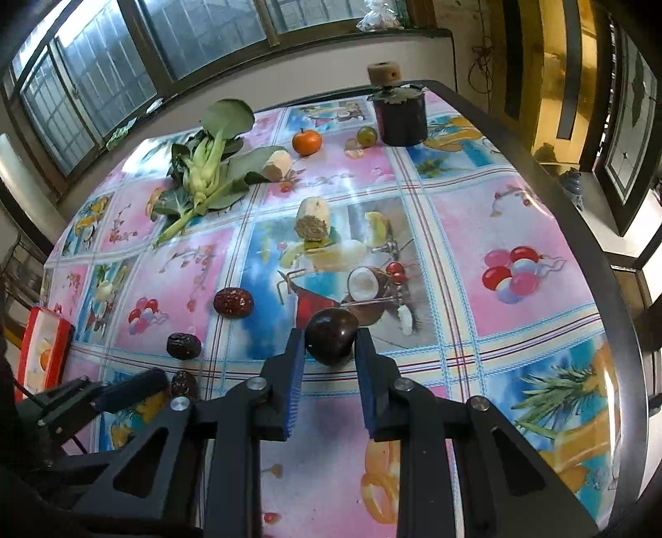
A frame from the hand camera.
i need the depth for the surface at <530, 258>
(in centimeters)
About 11.8 centimeters from the camera.

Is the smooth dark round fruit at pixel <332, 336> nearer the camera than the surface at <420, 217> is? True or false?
true

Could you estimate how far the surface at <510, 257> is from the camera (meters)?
I'd estimate 0.125 meters.

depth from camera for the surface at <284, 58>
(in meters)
About 0.719 meters from the camera.

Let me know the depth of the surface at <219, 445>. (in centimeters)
I'd say 4.9 centimeters.

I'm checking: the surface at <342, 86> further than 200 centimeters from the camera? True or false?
false

